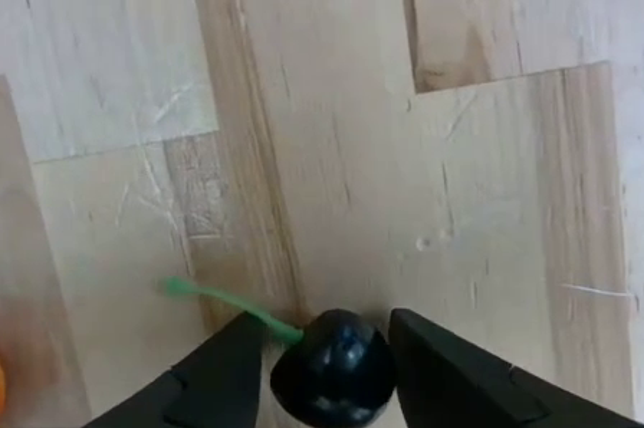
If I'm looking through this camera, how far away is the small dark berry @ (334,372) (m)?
0.094 m
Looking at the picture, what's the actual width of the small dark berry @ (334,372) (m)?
0.022 m
